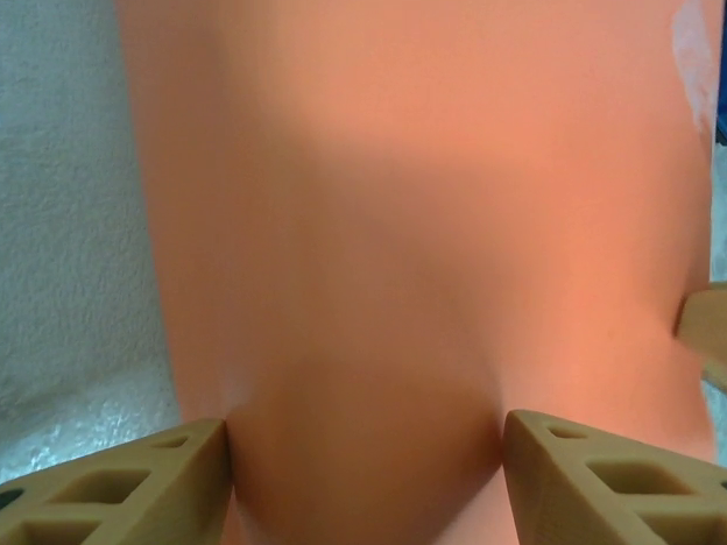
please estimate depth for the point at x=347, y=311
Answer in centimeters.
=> about 7.1 cm
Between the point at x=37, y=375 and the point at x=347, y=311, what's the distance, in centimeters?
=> about 7.9 cm
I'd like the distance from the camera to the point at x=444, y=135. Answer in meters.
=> about 0.077 m
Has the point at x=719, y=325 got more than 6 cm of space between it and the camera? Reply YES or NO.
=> YES
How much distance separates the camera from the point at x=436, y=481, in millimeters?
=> about 84 mm
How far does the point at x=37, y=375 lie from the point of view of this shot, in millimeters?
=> about 101 mm
